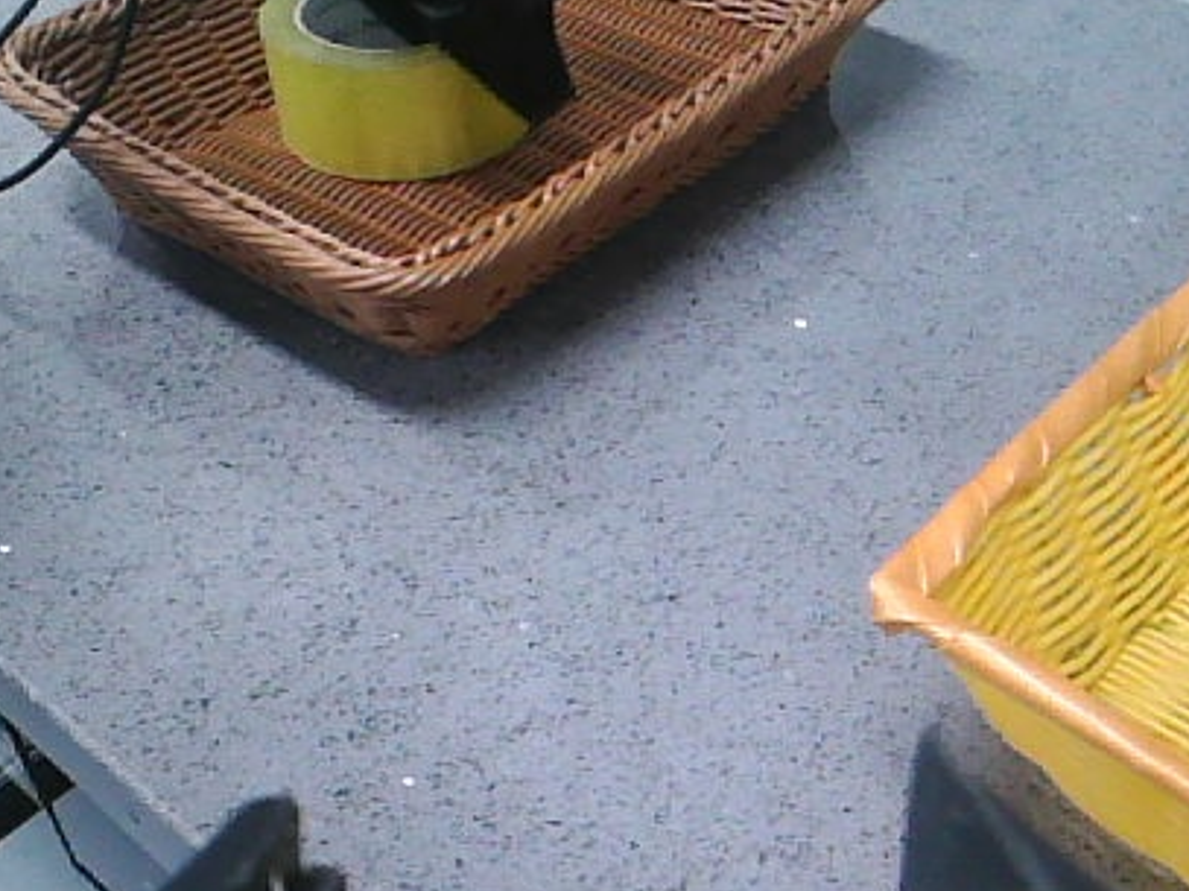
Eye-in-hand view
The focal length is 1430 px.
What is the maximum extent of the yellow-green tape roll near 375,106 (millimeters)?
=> 94 mm
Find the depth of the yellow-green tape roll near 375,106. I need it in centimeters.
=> 56.1 cm
